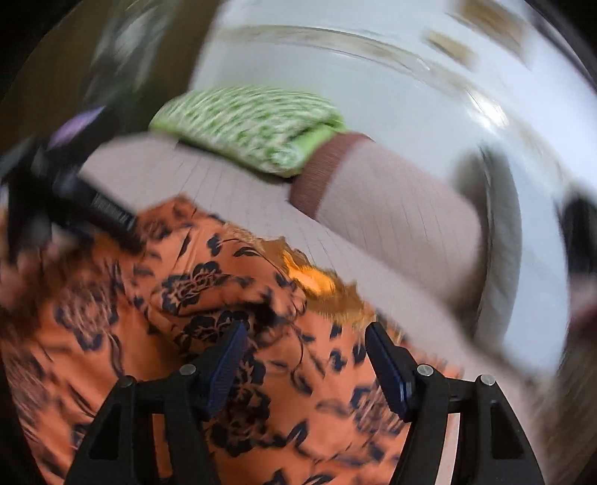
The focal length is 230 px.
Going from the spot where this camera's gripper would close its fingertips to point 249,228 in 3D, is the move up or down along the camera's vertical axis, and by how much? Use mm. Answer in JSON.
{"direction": "up", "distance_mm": 80}

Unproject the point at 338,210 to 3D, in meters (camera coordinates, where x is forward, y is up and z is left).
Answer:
(0.459, 0.100, -0.085)

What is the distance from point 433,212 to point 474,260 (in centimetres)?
13.7

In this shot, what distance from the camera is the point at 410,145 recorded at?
578 mm

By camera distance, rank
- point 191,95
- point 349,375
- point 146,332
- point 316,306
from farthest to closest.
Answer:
point 191,95, point 316,306, point 349,375, point 146,332

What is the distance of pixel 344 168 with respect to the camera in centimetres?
44.4

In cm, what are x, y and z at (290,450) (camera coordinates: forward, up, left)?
(11.4, -13.0, 0.4)

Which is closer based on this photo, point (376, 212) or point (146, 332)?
point (146, 332)

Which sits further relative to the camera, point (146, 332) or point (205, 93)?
point (205, 93)

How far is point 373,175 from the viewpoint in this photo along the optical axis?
0.430 metres

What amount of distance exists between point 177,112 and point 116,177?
27.1cm

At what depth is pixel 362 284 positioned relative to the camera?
0.320 metres

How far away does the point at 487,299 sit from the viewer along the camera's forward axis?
30.8cm

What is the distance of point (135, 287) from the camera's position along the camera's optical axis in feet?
0.513

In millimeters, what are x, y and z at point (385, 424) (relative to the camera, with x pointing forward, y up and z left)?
(146, -141, -76)

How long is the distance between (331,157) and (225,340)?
18.03 inches

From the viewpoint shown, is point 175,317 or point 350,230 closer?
point 175,317

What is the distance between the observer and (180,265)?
18.8cm

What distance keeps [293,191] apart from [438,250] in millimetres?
340

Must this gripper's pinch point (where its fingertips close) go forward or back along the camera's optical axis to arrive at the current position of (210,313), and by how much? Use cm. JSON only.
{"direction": "forward", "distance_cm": 2.8}

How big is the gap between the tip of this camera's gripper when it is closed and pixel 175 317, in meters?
0.096

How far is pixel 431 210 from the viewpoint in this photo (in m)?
0.400

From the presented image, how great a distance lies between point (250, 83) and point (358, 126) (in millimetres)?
475

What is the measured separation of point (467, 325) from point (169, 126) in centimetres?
83.1

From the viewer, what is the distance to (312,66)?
22.85 inches

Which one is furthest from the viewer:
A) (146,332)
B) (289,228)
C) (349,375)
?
(289,228)

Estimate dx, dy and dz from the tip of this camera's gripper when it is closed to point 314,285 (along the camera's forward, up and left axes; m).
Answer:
(0.123, 0.007, -0.018)
